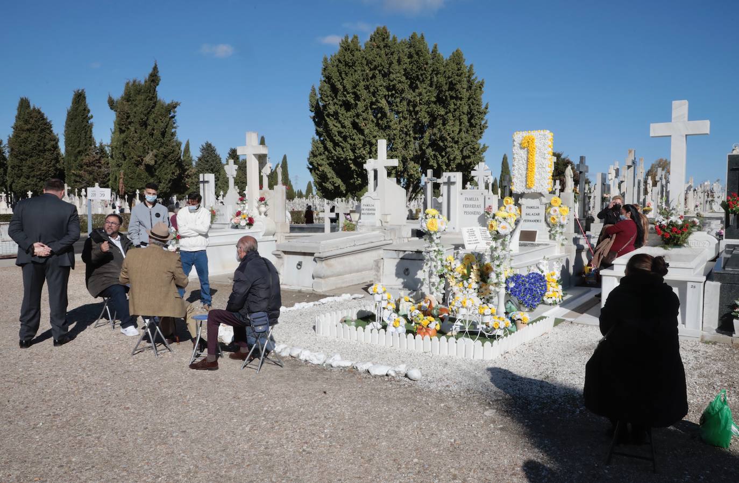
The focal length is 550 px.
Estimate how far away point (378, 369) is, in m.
5.137
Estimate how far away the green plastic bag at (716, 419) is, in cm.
352.3
